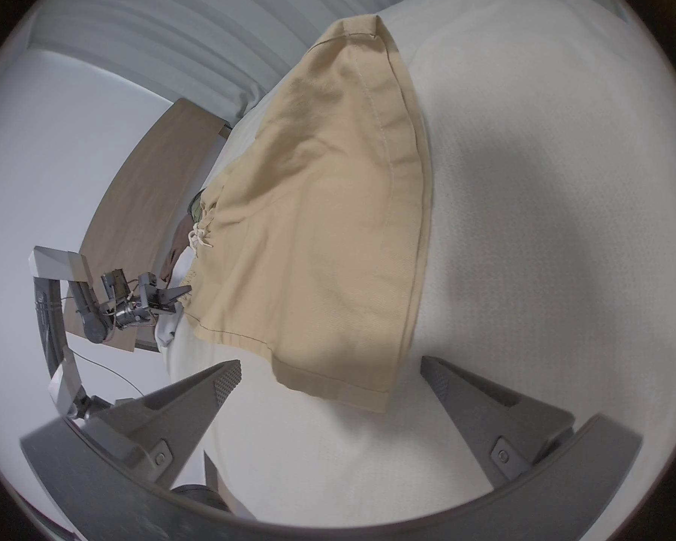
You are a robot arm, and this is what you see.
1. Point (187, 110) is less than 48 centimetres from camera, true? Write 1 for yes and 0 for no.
0
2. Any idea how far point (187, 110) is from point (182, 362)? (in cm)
~149.4 centimetres.
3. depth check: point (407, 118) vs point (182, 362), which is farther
Point (182, 362).
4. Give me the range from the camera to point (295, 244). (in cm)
~14.0 centimetres.
